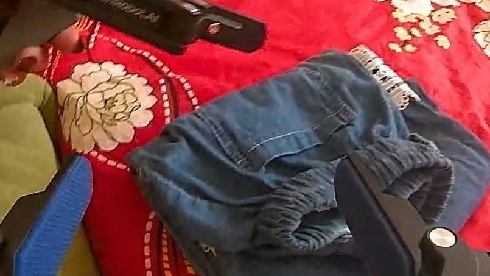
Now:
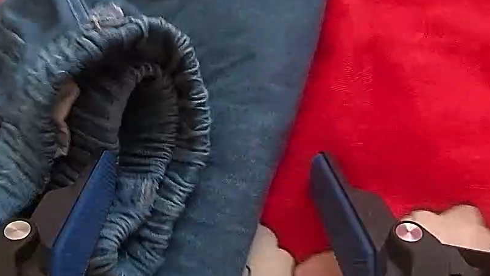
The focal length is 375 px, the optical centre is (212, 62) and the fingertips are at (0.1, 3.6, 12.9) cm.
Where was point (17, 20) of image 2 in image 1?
[350, 97]
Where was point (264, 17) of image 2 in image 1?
[463, 190]
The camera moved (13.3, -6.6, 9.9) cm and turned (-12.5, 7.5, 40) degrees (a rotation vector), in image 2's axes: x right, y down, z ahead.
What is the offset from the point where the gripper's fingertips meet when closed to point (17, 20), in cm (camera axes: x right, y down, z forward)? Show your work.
In image 1: (350, 97)
Lens distortion: too large to triangulate
Depth by eye ~ 15.9 cm
Right of the camera ~ -9.2 cm
Down from the camera ~ -2.0 cm
From the fingertips = (right, down, depth) - fingertips = (-9.2, -2.0, 15.9) - (0.1, 3.6, 12.9) = (-9.3, -5.6, 3.0) cm
Between the fingers? no
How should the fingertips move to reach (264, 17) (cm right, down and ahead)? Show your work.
In image 1: (463, 190)
Lens distortion: too large to triangulate
Depth by eye ~ 14.9 cm
Right of the camera = (x - centre x) * depth / focal length = (264 - 212) * 14.9 / 375 = 2.1 cm
Down from the camera = (y - centre y) * depth / focal length = (17 - 62) * 14.9 / 375 = -1.8 cm
From the fingertips = (right, down, depth) - fingertips = (2.1, -1.8, 14.9) - (0.1, 3.6, 12.9) = (2.0, -5.4, 2.0) cm
Between the fingers? no
